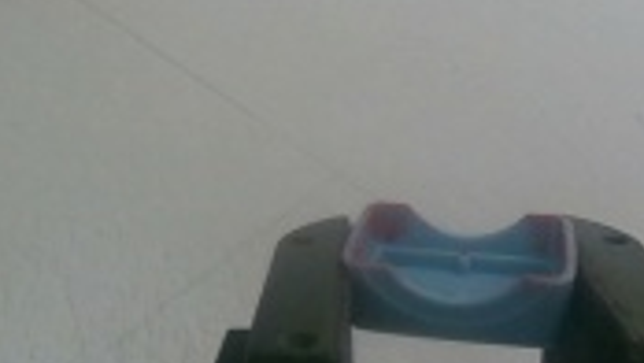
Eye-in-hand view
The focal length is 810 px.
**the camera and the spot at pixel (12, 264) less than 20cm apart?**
Yes.

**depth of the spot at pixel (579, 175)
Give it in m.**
0.209m.

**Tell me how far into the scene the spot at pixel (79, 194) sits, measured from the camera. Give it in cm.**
17.8cm.

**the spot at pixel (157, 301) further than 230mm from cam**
No.

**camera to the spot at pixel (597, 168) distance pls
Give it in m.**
0.212m.

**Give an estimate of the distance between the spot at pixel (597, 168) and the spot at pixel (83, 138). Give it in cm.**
13.1cm.

